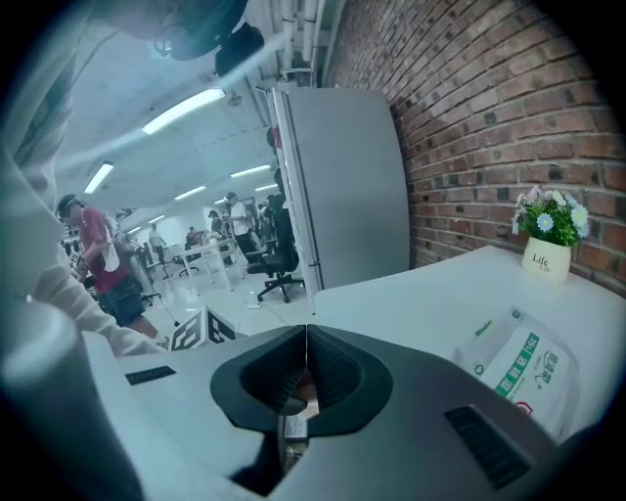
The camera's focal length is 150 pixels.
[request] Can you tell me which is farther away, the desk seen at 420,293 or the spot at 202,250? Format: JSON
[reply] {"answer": "spot at 202,250"}
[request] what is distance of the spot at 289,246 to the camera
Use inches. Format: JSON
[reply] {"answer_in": 63.4}
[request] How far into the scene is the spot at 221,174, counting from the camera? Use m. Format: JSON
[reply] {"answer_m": 2.700}
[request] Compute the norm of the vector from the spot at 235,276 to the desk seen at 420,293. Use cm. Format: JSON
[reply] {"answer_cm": 286.5}
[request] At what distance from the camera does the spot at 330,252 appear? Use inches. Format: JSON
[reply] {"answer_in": 25.8}
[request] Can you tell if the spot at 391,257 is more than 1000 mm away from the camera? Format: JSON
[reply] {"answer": false}
